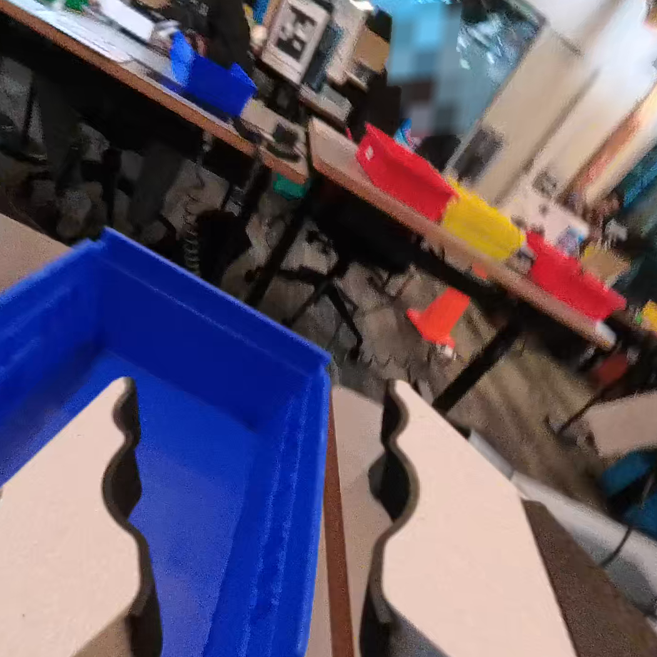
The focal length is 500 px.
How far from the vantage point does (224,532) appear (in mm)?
346

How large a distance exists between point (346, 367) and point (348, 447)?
1912mm

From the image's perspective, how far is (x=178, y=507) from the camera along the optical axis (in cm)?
34.1

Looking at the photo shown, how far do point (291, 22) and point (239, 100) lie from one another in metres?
0.86

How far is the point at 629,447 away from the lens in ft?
9.50

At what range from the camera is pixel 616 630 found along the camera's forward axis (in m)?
0.07

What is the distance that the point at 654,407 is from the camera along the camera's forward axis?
9.385 feet

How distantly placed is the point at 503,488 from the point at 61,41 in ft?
5.46

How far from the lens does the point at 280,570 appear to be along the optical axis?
0.833 feet

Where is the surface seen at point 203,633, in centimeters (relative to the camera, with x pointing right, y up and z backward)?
(-7.9, -19.0, -27.2)

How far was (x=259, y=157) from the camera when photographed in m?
1.55

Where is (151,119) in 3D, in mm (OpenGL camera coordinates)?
(-555, 598, -1599)

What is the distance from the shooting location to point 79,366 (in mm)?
400

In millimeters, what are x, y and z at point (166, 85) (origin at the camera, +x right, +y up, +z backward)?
(-484, 661, -1543)

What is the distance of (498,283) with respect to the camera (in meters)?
1.94
